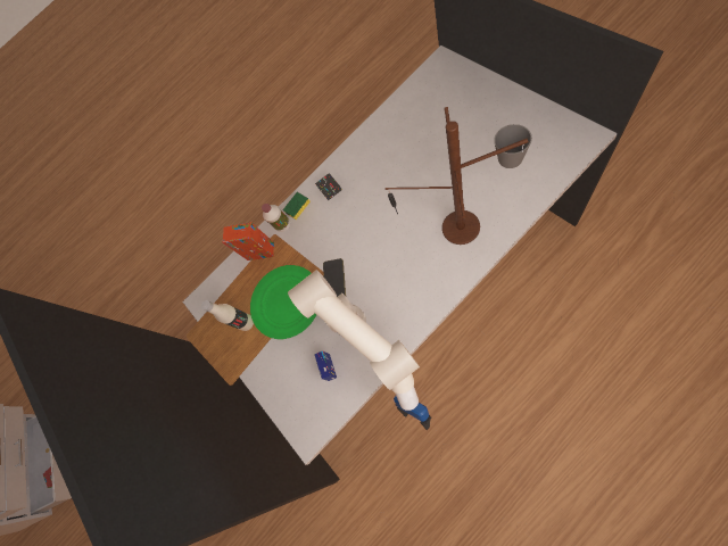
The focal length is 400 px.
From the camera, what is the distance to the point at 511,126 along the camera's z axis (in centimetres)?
100.0

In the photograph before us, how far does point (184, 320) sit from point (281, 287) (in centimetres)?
115.0

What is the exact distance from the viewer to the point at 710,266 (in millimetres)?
1691

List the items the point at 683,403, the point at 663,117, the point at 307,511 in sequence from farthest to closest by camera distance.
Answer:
the point at 663,117, the point at 307,511, the point at 683,403

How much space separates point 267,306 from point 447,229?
66.7 centimetres

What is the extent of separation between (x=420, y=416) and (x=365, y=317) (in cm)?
38.4

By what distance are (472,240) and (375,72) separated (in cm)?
173.0

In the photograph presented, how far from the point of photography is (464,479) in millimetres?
1660

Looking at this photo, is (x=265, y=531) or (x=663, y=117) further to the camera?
(x=663, y=117)

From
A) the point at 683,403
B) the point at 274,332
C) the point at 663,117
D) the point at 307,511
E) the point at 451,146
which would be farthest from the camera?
the point at 663,117

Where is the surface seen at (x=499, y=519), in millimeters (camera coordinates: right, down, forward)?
(534, 967, 1583)

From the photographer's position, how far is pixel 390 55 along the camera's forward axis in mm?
2559

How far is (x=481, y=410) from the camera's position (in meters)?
1.731

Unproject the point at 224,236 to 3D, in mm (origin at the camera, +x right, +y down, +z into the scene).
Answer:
(-468, -124, 1352)

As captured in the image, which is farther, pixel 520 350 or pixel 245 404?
pixel 520 350

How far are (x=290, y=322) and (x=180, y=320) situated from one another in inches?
48.35

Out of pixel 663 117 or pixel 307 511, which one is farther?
pixel 663 117

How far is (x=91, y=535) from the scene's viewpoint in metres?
0.714

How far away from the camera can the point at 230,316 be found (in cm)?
127.4

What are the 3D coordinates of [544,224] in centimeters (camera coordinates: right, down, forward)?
(86.5, -23.2, 193.4)

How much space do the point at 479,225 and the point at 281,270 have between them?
0.692 m

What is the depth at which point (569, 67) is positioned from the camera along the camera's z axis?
123.7 cm

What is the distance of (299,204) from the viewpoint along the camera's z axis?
148.8 centimetres
